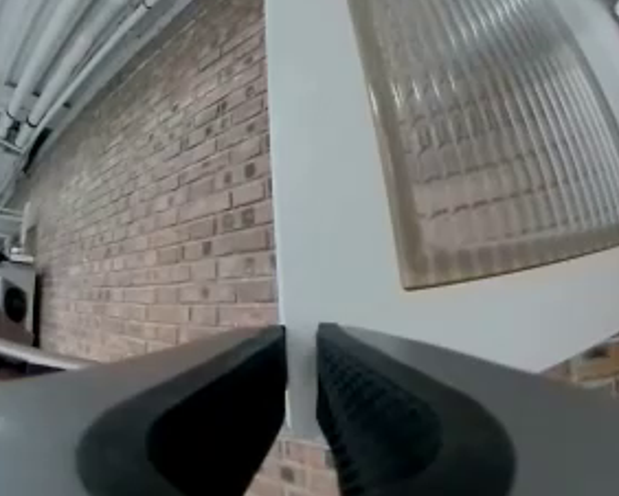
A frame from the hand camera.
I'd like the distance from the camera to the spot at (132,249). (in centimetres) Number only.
113.0
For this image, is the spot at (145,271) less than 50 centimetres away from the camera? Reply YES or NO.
NO
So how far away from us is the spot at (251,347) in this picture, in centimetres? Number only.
10.2
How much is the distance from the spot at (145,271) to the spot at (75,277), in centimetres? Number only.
74.1
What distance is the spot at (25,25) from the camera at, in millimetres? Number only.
1351
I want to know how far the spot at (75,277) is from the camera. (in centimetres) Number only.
147.8
